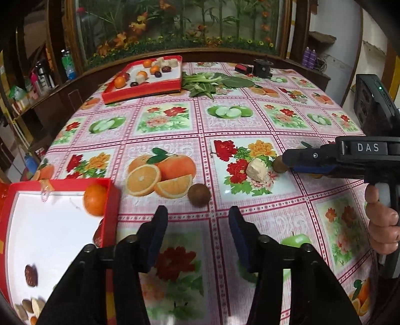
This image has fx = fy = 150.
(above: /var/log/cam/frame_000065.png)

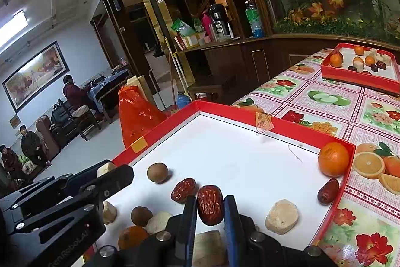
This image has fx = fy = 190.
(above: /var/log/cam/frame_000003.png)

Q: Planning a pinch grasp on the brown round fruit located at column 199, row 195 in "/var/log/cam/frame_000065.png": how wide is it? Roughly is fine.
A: 22 mm.
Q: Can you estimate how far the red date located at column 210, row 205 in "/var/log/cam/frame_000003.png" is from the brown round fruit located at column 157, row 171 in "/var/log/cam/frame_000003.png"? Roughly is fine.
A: 118 mm.
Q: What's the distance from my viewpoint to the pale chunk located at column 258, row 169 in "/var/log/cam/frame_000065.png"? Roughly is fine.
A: 160 mm.
